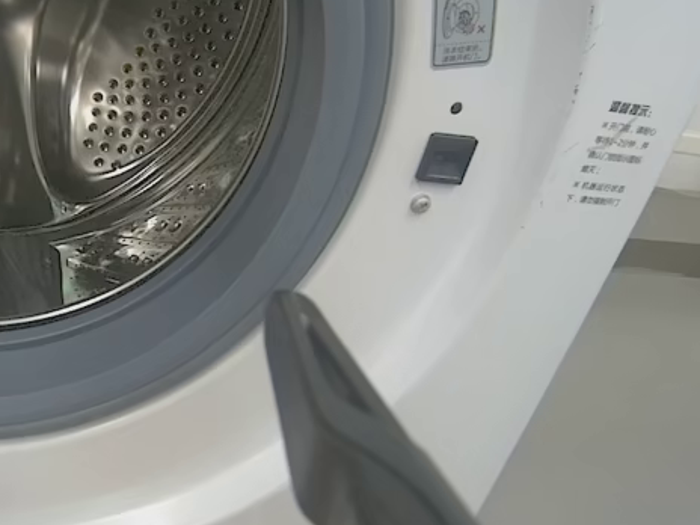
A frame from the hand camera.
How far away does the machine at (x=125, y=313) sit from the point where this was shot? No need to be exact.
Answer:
0.36 metres
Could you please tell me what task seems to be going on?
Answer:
The gripper seems to be working at an open washing machine, perhaps to load or unload it.
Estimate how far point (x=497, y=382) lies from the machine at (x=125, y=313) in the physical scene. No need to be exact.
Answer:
0.18 metres
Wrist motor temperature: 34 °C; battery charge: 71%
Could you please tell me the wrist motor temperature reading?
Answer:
The wrist motor temperature is 34 °C.
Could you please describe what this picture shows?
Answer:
A dark grey gripper finger is in front of the open round doorway of a white front-loading washing machine, with its perforated metal drum visible inside.
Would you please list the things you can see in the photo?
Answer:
Washing machine, metal drum, grey rubber seal, labels, door latch, gripper finger
